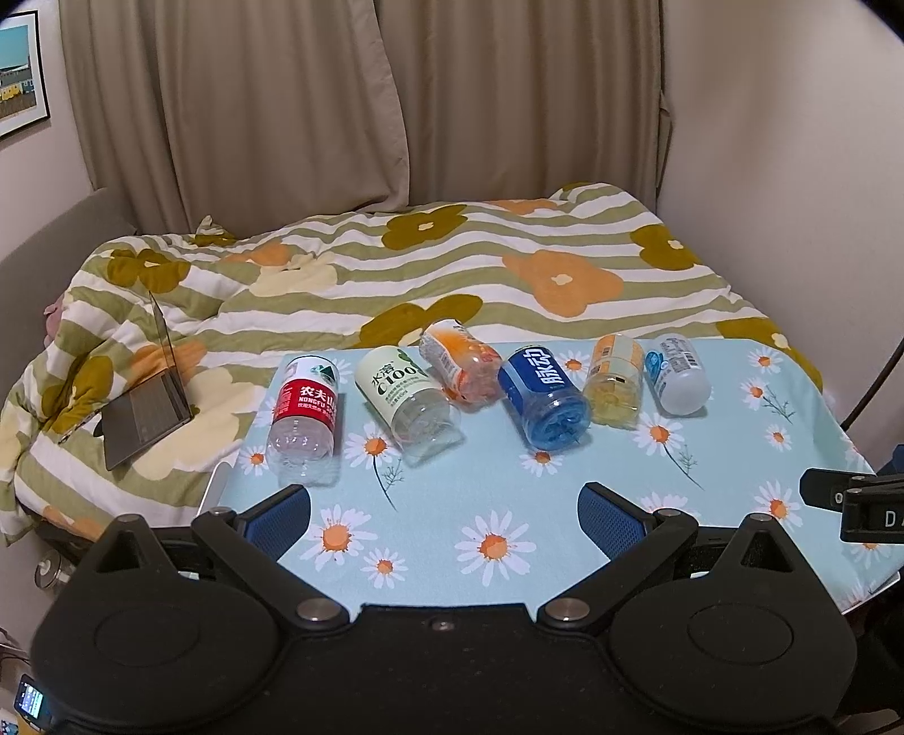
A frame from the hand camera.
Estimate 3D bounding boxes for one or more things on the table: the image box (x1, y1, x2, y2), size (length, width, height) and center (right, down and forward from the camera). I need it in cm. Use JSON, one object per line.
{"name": "blue plastic bottle", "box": [498, 345, 591, 451], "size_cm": [8.3, 5.9, 6.0], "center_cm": [8.1, 3.4, 38.4]}
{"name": "white plastic bottle", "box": [268, 354, 337, 470], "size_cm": [9.9, 5.7, 5.9], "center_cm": [-13.4, 4.5, 39.2]}
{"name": "yellow plastic bottle", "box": [583, 334, 644, 429], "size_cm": [7.4, 5.7, 5.6], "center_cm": [16.2, 1.5, 40.2]}
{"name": "white plastic bottle", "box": [355, 346, 463, 465], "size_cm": [9.3, 7.3, 6.0], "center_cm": [-4.1, 3.0, 40.0]}

